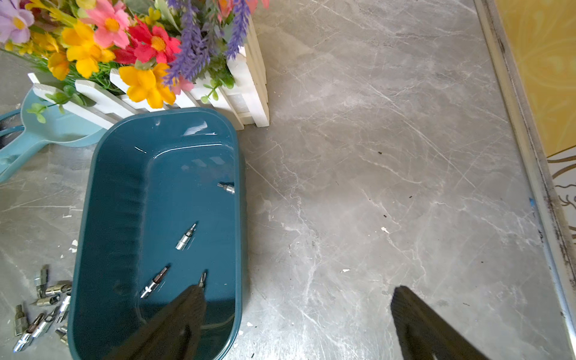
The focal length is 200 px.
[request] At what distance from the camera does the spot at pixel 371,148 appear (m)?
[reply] Approximately 0.281 m.
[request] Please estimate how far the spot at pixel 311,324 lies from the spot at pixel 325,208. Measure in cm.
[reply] Somewhere around 12.8 cm.
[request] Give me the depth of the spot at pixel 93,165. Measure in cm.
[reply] Approximately 22.2 cm.
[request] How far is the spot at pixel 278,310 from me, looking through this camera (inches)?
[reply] That's 9.6 in.
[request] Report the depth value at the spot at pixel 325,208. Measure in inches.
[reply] 10.5 in from the camera.
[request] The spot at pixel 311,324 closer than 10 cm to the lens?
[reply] no
